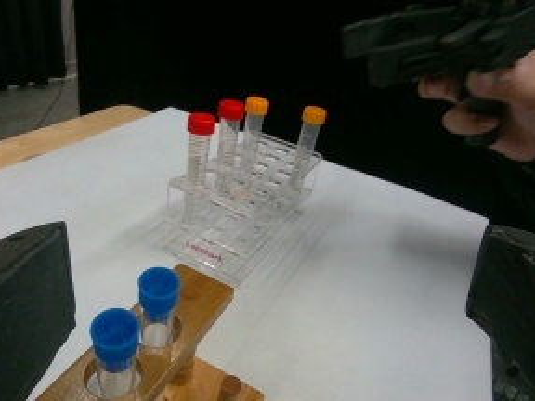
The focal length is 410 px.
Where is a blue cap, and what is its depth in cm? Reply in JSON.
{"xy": [116, 323], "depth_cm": 13.8}
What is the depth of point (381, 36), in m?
0.323
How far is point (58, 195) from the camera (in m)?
0.412
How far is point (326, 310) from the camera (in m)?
0.334
